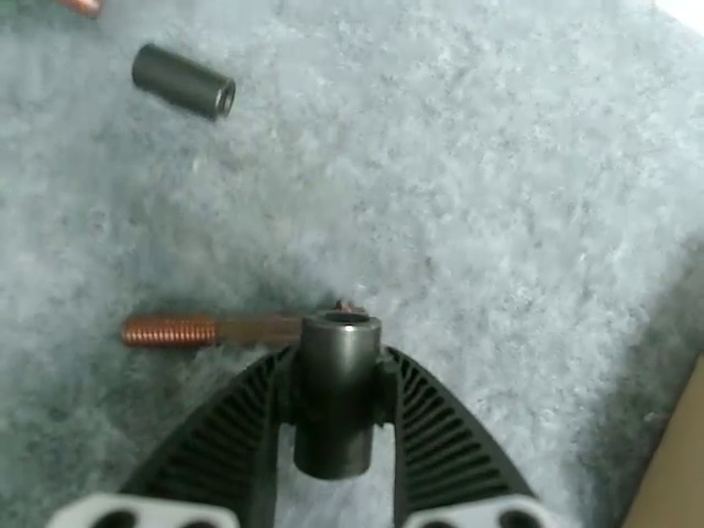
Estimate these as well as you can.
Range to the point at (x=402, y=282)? Depth: 0.18 meters.
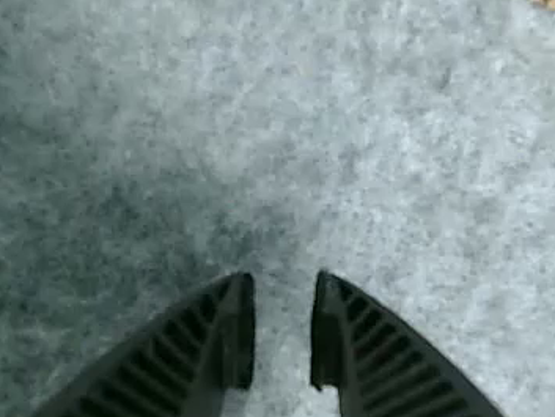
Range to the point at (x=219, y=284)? Depth: 0.12 meters.
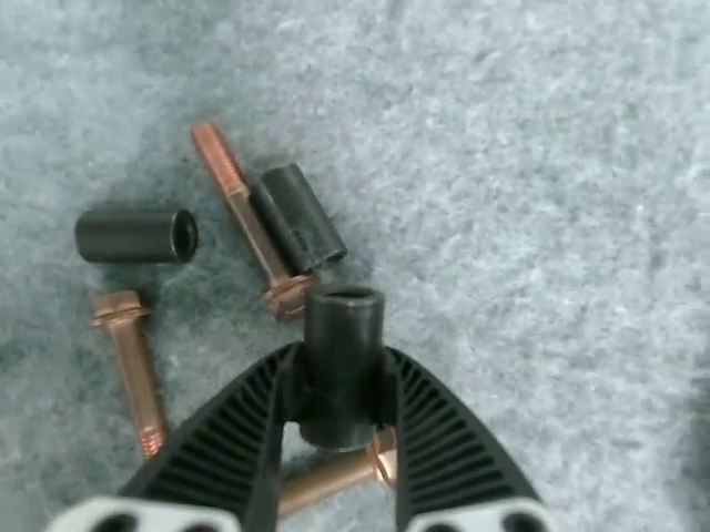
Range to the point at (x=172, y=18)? Depth: 0.18 meters.
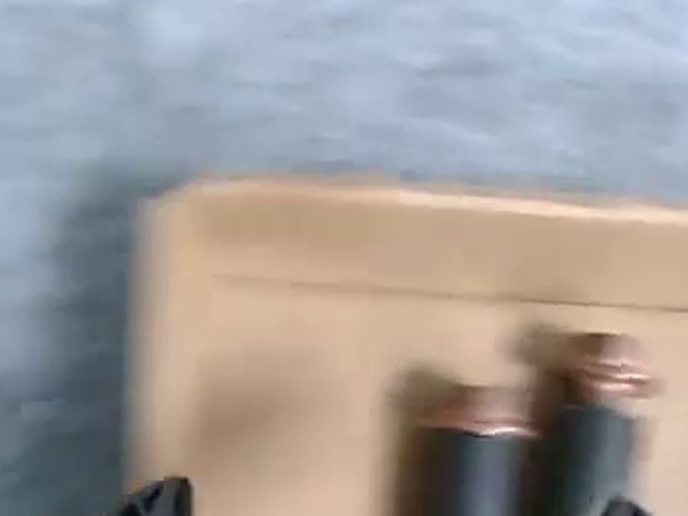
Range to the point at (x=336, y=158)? Depth: 0.21 meters.
